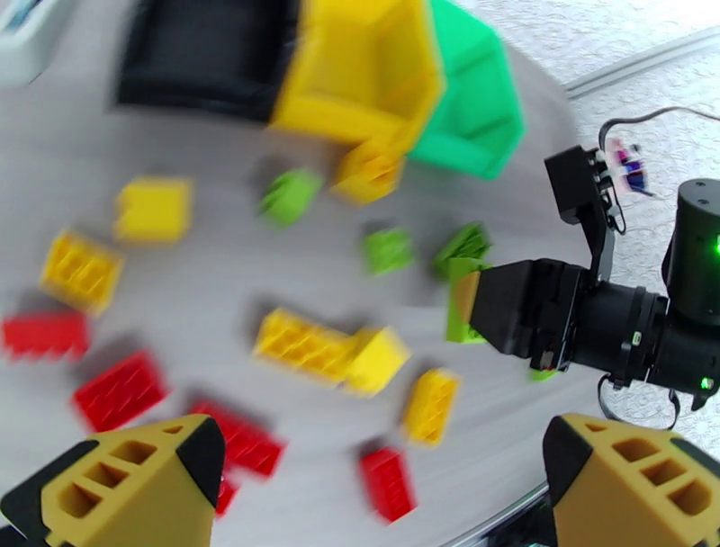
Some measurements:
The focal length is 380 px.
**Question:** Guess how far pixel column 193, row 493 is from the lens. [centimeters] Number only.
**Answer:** 7.2

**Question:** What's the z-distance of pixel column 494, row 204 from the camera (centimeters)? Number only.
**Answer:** 44.2

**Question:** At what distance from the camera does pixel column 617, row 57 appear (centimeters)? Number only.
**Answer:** 53.8

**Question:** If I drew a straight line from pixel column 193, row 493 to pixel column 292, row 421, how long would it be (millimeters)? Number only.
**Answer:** 192

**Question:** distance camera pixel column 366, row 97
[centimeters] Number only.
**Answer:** 32.9

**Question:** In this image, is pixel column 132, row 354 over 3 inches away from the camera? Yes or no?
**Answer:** Yes

